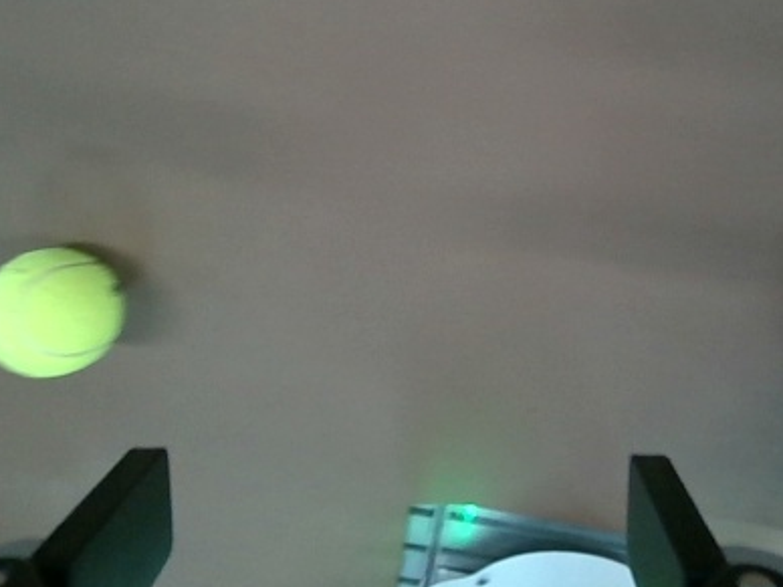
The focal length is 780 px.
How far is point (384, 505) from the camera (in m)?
0.485
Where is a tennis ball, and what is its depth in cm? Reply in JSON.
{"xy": [51, 309], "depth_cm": 36.9}
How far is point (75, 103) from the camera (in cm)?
36.4
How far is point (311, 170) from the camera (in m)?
0.372
